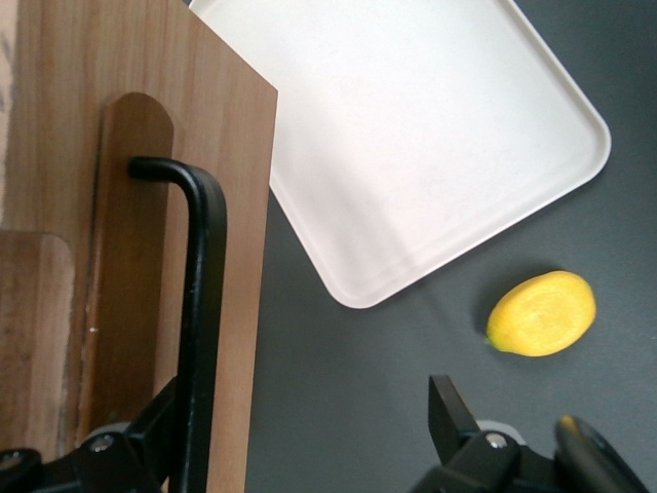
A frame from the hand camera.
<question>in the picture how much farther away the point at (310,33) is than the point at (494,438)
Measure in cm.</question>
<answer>The point at (310,33) is 29.8 cm farther back.</answer>
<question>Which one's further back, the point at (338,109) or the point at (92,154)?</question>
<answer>That would be the point at (338,109).</answer>
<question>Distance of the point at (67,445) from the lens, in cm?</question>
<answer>Depth: 11.7 cm.</answer>
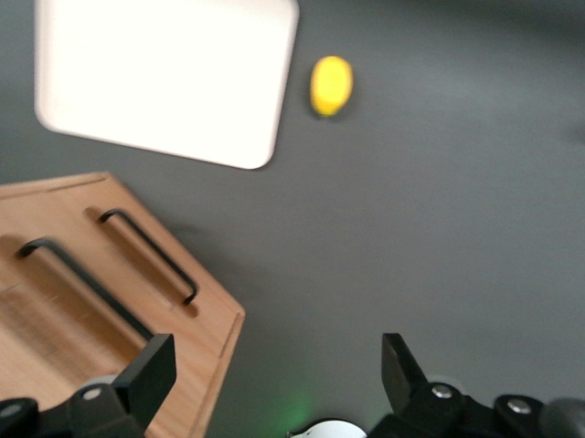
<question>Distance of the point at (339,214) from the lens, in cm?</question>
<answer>Depth: 59.4 cm.</answer>
